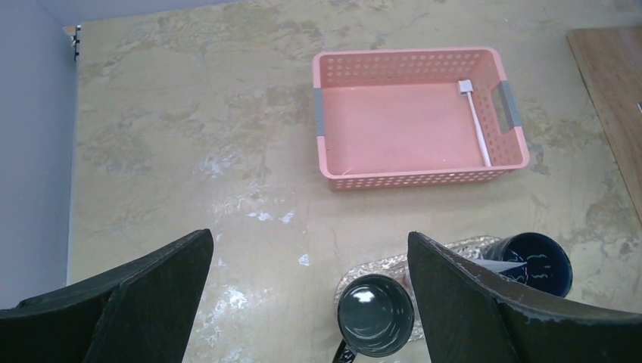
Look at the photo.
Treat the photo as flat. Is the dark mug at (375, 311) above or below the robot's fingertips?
Below.
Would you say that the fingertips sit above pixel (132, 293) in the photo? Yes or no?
Yes.
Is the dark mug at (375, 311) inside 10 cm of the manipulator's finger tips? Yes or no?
No.
